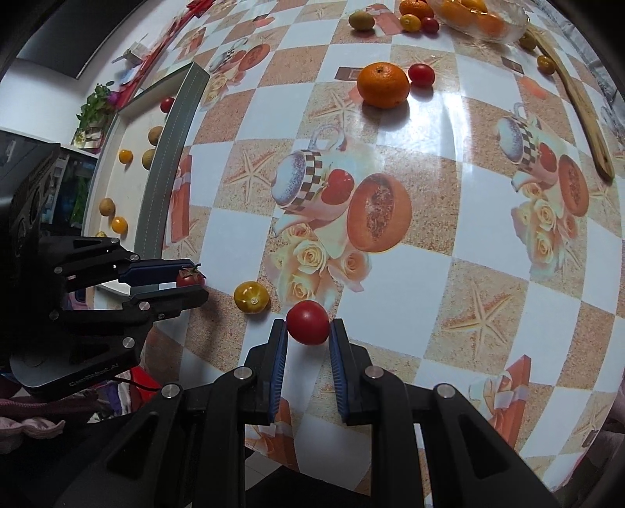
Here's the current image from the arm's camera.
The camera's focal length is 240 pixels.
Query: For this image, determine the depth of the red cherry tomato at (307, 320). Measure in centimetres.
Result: 11.5 centimetres
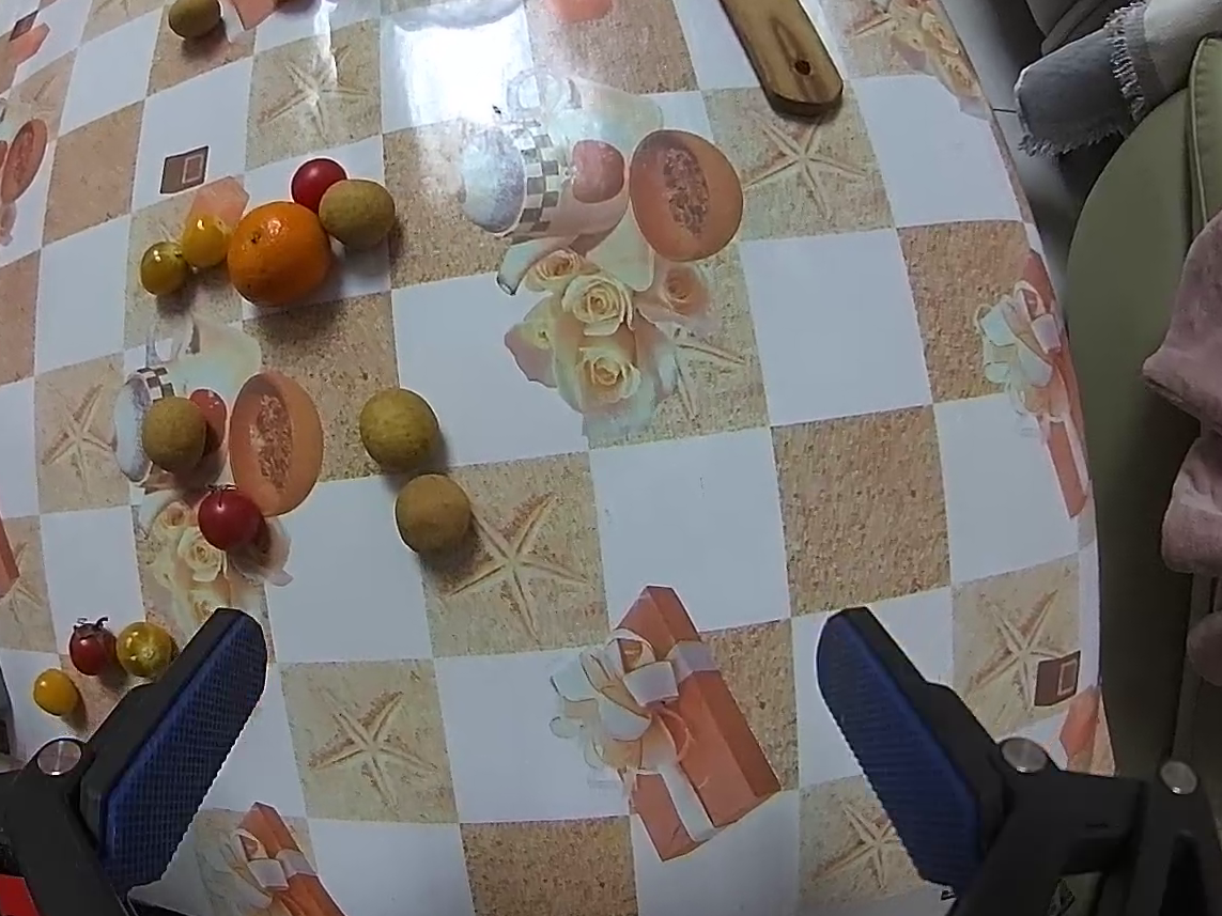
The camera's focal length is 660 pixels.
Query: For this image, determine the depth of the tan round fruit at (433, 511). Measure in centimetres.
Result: 20.5 centimetres
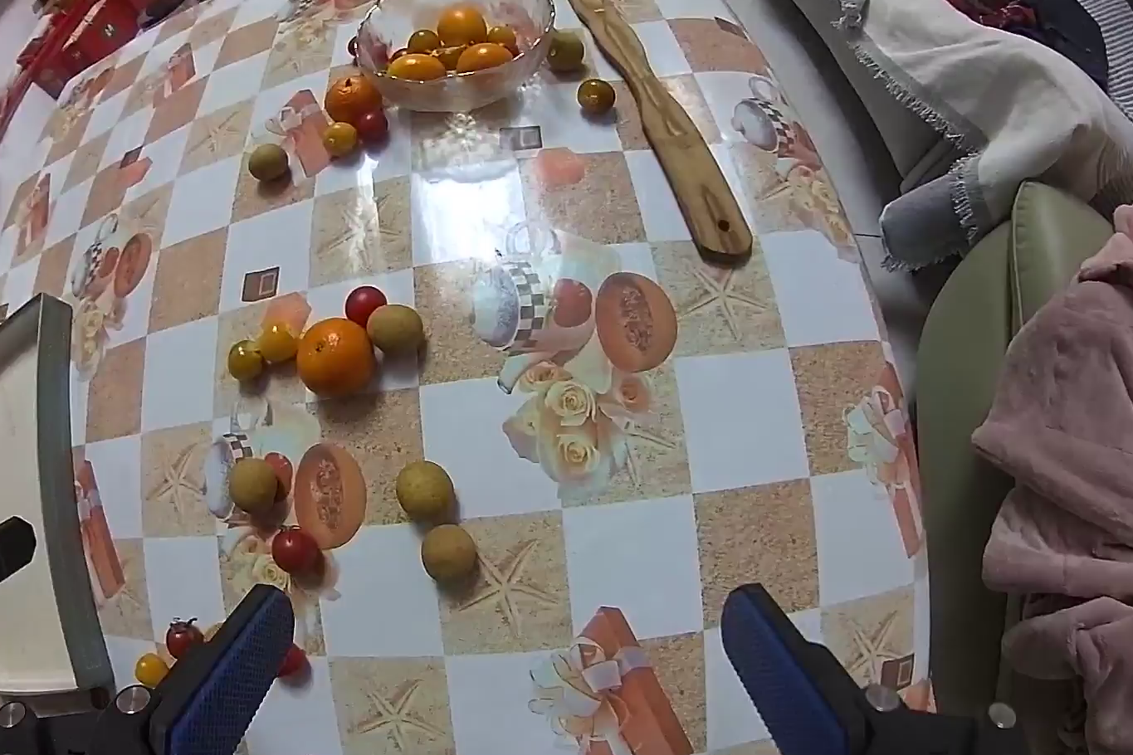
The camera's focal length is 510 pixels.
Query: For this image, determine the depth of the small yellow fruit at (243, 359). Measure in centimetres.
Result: 24.5 centimetres
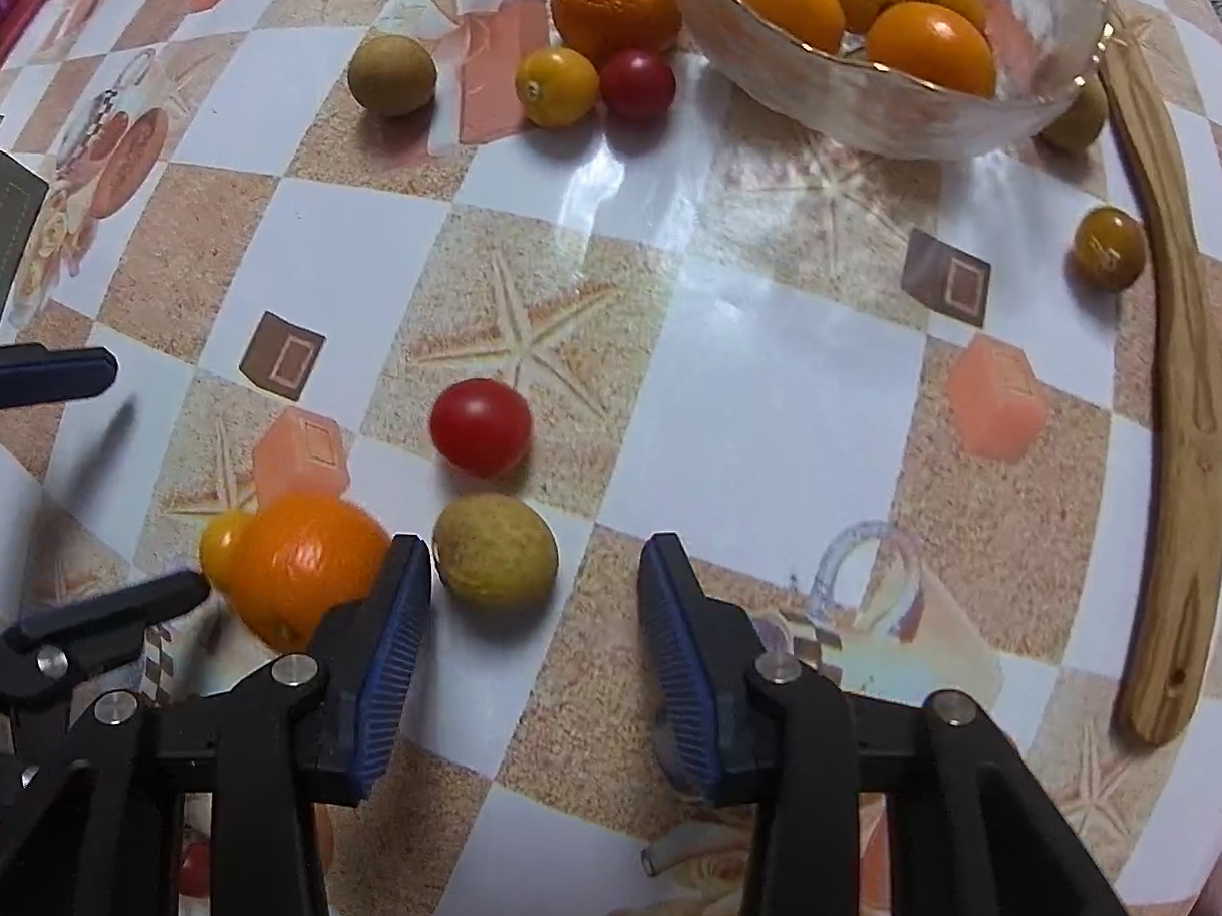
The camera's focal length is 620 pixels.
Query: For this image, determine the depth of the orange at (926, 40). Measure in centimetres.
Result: 10.7 centimetres
